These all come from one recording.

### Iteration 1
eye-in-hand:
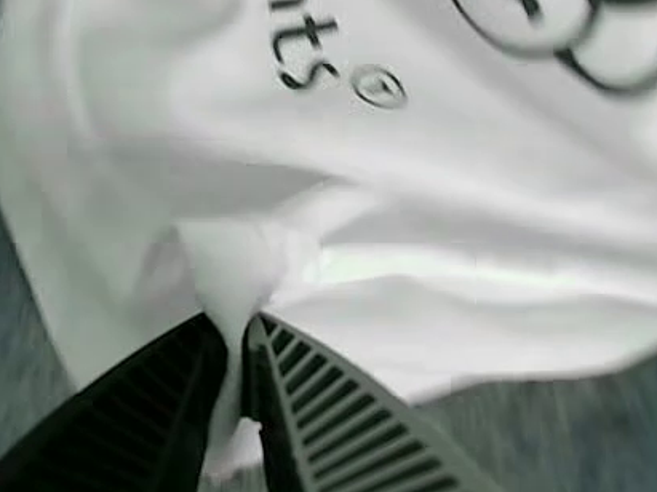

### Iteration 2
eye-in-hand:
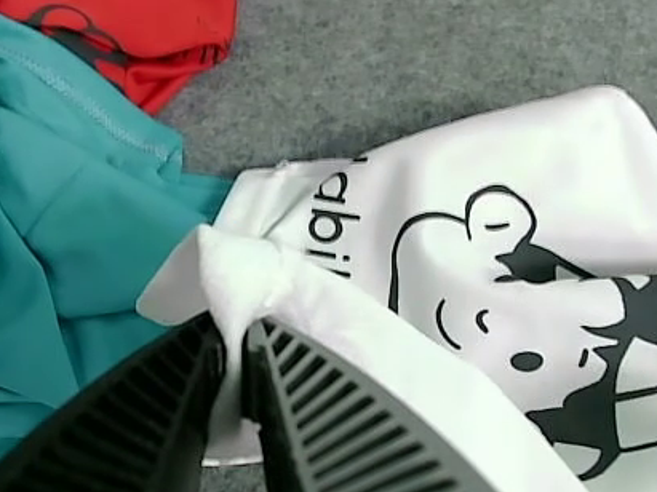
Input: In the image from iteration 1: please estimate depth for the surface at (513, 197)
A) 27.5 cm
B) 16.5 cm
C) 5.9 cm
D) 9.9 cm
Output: B) 16.5 cm
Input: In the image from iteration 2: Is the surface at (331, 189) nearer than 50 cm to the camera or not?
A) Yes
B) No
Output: A) Yes
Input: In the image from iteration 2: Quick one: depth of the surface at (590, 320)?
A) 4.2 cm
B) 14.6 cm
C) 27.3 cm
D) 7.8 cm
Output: C) 27.3 cm
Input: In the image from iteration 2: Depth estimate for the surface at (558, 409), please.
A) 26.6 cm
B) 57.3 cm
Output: A) 26.6 cm
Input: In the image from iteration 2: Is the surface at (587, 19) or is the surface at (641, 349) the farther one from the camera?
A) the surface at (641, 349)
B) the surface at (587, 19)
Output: B) the surface at (587, 19)
